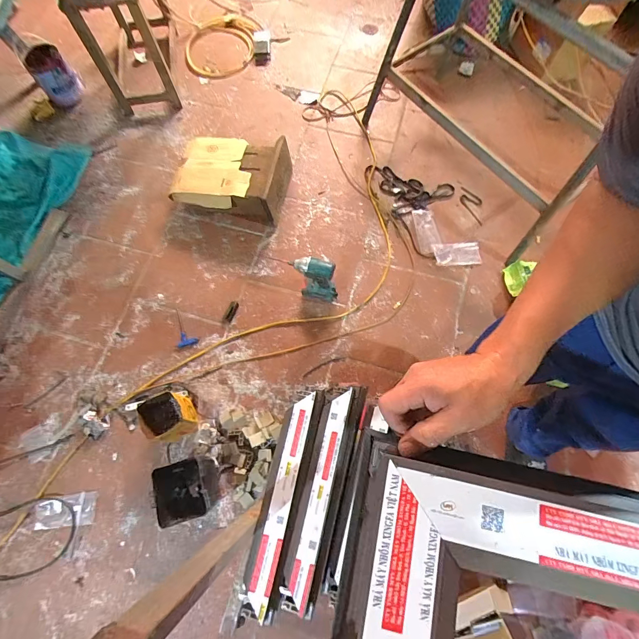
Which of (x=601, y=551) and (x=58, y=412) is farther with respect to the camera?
(x=58, y=412)

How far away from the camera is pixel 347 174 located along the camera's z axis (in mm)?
1467

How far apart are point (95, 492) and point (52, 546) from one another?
18.4cm

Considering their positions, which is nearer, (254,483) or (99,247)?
(254,483)

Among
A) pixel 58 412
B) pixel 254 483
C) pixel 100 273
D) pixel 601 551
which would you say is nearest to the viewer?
pixel 601 551

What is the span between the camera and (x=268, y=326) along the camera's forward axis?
4.172ft

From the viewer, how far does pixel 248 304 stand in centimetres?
128.2

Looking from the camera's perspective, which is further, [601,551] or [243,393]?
[243,393]

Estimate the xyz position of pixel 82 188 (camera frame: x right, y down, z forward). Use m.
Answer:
(-0.980, -0.541, 1.437)

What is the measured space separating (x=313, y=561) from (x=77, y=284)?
1.245 m

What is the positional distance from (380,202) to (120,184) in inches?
43.06

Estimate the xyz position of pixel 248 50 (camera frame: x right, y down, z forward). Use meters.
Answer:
(-0.349, -1.330, 1.718)

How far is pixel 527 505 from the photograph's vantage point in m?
0.288

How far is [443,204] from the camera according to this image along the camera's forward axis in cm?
142.7

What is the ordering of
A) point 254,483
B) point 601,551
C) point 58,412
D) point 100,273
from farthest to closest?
point 100,273 → point 58,412 → point 254,483 → point 601,551

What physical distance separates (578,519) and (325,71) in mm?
2015

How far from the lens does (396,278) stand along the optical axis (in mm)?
1322

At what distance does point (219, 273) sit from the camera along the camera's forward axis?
1.322 m

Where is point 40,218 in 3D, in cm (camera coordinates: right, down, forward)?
(-113.6, -41.3, 141.4)

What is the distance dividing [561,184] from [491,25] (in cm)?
81.9

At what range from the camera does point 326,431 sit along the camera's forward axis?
916 millimetres

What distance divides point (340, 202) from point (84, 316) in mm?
1075

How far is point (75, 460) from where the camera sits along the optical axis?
3.724ft
